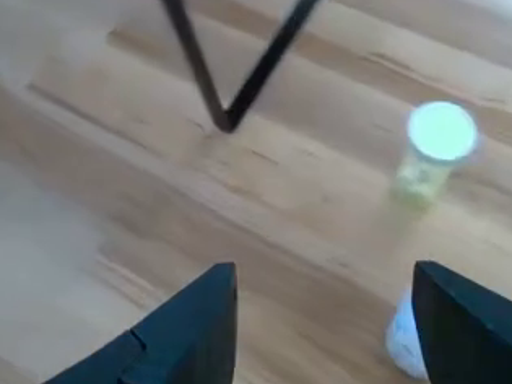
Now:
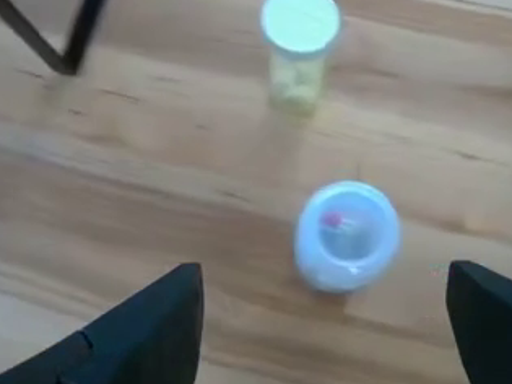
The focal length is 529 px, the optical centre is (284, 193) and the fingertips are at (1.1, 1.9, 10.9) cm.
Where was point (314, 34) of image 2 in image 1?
[451, 146]
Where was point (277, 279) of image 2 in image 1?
[367, 350]
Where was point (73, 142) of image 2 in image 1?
[216, 187]
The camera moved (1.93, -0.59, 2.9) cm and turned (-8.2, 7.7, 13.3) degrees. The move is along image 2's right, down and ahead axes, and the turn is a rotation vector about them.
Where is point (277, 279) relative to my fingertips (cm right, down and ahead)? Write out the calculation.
In image 1: (367, 350)
Lens distortion: small
Corrected for the turn = (367, 350) rotated by (8.2, -7.7, -13.3) degrees = (318, 255)
Parallax in x = 318 - 277 = 41 px
Pixels from centre = 318 - 284 = 34 px
Depth = (focal length * move right - pixels from centre * move ahead) / parallax = (529 * 1.93 - 34 * 2.9) / 41 = (1020.97 - 98.6) / 41 = 922.37 / 41 = 22.5 cm
Right of the camera = (x - centre x) * depth / focal length = (277 - 284) * 22.5 / 529 = -0.3 cm
Down from the camera = (y - centre y) * depth / focal length = (279 - 193) * 22.5 / 529 = 3.7 cm
From the fingertips = (right, down, depth) - fingertips = (-0.3, 3.7, 22.5) - (1.1, 1.9, 10.9) = (-1.4, 1.8, 11.6) cm
Is that point where the fingertips would close? no
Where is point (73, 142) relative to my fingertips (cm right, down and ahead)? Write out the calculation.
In image 1: (216, 187)
Lens distortion: small
Corrected for the turn = (216, 187) rotated by (8.2, -7.7, -13.3) degrees = (133, 135)
Parallax in x = 133 - 73 = 60 px
Pixels from centre = 133 - 284 = -151 px
Depth = (focal length * move right - pixels from centre * move ahead) / parallax = (529 * 1.93 - (-151) * 2.9) / 60 = (1020.97 - (-437.9)) / 60 = 1458.87 / 60 = 24.3 cm
Right of the camera = (x - centre x) * depth / focal length = (73 - 284) * 24.3 / 529 = -9.7 cm
Down from the camera = (y - centre y) * depth / focal length = (142 - 193) * 24.3 / 529 = -2.3 cm
From the fingertips = (right, down, depth) - fingertips = (-9.7, -2.3, 24.3) - (1.1, 1.9, 10.9) = (-10.8, -4.2, 13.4) cm
Is that point where the fingertips would close? no
